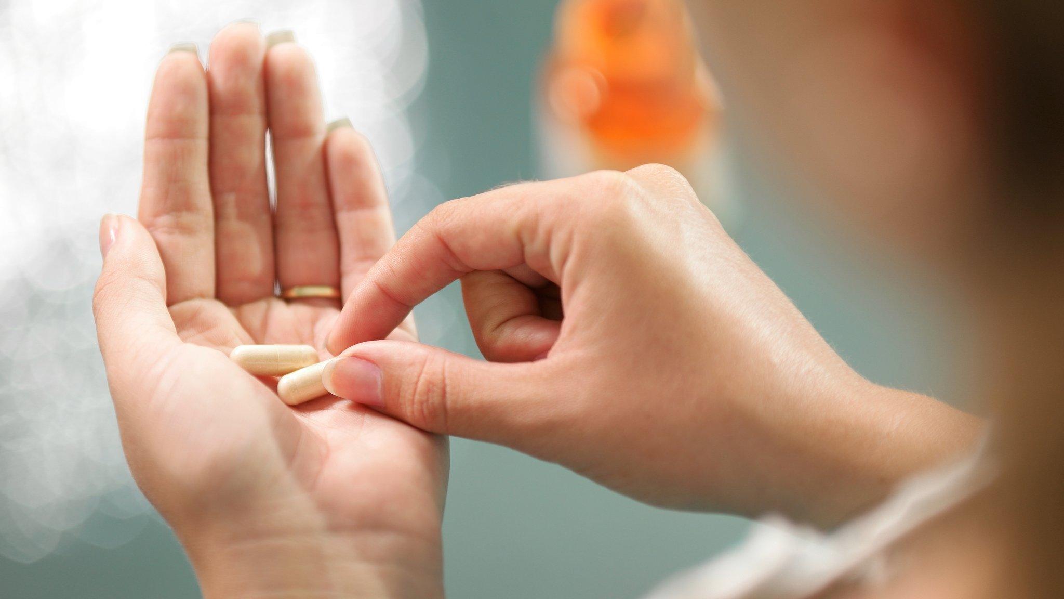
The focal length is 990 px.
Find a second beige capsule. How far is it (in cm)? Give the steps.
Position in the image: (274, 358)
Edges: (230, 358), (317, 358)
Size in the image = 317 − 230 = 87 px
Actual size ≈ 2.2 cm
Distance from the camera = focal length × actual size ÷ size in the image = 990 × 2.2 ÷ 87 = 25.0 cm
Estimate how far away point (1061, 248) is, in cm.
9.6
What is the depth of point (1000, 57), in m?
0.096
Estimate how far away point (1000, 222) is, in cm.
9.8
